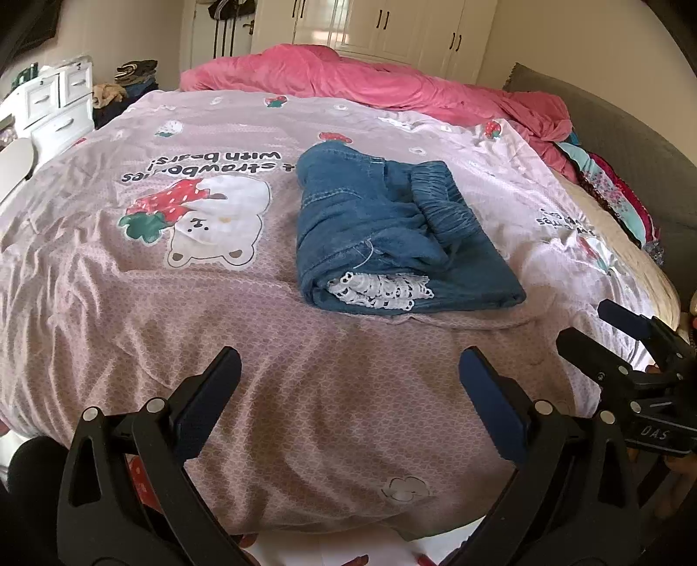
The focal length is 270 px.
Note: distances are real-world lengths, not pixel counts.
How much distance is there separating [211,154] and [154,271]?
0.216 meters

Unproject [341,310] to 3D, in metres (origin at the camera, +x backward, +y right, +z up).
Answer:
(-0.165, -0.004, -0.021)

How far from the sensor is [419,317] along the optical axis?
175mm

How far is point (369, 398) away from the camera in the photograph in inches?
5.41

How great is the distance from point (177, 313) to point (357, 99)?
2.662ft

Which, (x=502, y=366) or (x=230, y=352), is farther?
(x=502, y=366)

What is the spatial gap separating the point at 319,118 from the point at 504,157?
1.509ft

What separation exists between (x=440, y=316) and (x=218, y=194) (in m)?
0.234

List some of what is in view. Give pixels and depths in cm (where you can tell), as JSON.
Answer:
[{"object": "pink strawberry-print bedspread", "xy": [196, 305], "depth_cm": 14.9}, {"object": "blue denim pants", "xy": [388, 235], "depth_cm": 14.2}, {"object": "grey headboard", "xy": [619, 144]}]

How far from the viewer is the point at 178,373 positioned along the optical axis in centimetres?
11.9

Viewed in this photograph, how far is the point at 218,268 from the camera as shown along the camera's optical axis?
0.171 meters

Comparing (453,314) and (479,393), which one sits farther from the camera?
(453,314)

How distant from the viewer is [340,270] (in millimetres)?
142

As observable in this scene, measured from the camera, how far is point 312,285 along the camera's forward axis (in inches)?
5.99

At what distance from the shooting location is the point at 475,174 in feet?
1.399

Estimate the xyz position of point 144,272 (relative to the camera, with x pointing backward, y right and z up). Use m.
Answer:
(-0.149, -0.144, 0.003)

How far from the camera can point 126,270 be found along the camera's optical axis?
0.491 feet

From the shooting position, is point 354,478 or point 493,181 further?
point 493,181
